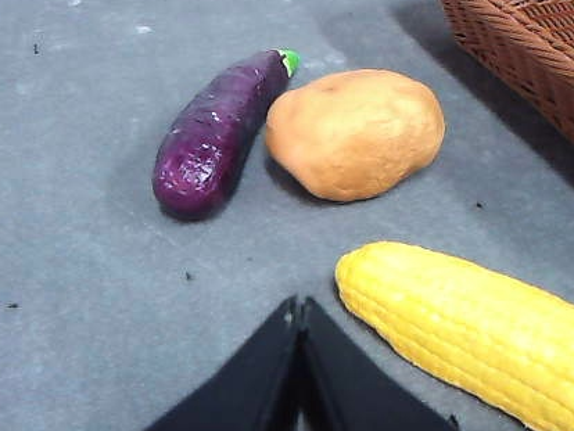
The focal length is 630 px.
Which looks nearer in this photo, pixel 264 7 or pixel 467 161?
pixel 467 161

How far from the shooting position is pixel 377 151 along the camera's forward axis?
287mm

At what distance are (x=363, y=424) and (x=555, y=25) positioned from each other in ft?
1.452

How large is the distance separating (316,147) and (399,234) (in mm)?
59

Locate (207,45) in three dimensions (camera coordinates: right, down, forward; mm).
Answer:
(-57, -123, 449)

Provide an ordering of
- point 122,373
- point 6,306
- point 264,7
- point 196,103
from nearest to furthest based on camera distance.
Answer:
point 122,373
point 6,306
point 196,103
point 264,7

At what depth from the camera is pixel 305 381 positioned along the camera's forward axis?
0.110 metres

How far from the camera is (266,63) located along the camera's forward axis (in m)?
0.368

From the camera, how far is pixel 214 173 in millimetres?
290

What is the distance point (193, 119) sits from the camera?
1.000 ft

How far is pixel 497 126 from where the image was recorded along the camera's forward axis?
0.365 metres

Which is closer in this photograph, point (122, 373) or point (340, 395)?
point (340, 395)

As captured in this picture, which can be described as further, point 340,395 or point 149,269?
point 149,269

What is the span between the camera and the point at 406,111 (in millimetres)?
290

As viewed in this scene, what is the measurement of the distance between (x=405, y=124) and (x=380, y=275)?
89 millimetres

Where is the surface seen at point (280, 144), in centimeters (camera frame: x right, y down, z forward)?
(-0.3, -3.3, 29.2)

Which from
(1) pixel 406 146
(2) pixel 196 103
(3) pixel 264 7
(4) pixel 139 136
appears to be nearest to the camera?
(1) pixel 406 146

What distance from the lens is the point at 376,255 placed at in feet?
0.785

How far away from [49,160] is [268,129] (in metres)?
0.130

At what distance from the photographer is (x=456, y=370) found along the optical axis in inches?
8.60

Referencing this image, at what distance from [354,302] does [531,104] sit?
0.625 ft

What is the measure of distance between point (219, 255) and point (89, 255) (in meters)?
0.059

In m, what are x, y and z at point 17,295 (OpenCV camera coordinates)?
(-0.115, 0.034, 0.273)
